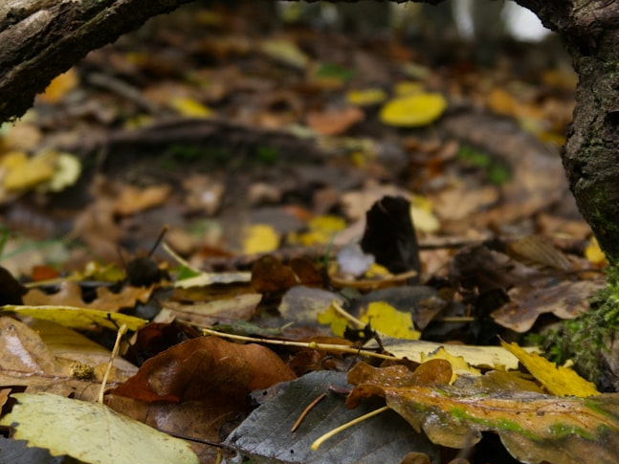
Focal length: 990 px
distance camera the twig located at (298, 344)
[centimeters] Answer in a sentence.
=> The camera is 40.3 cm from the twig located at (298, 344).
distance camera the wet leaf located at (99, 437)
[centimeters] Answer in a sentence.
=> The camera is 32.6 cm from the wet leaf located at (99, 437).
distance camera the yellow leaf located at (77, 317)
[centimeters] Answer in a sentence.
=> The camera is 42.2 cm from the yellow leaf located at (77, 317).
distance camera the brown leaf located at (207, 373)
[centimeters] Answer in a sentence.
=> The camera is 36.6 cm from the brown leaf located at (207, 373).
Please tell me how long the twig located at (298, 344) is. [centimeters] Tell me briefly.
=> Roughly 8.9 cm at its longest.
